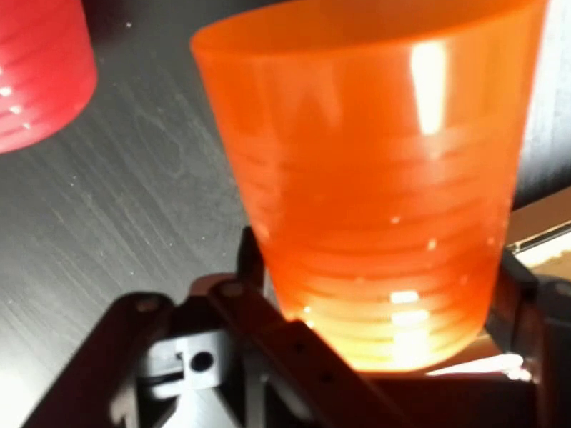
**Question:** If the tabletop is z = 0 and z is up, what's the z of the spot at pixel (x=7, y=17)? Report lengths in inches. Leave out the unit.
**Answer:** 2.1

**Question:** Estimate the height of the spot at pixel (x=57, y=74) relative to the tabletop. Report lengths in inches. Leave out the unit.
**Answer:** 1.8

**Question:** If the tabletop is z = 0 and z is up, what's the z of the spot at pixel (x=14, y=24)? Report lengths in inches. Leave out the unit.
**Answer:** 2.0

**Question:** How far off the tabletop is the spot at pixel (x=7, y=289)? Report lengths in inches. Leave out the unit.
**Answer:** 0.0

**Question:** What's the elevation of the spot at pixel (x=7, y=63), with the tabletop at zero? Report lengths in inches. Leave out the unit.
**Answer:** 2.2

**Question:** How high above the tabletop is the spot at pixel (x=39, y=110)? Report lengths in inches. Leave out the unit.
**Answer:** 2.1

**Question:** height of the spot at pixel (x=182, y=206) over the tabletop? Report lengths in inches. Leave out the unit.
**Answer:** 0.0

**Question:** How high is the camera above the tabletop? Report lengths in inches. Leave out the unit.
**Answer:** 6.9

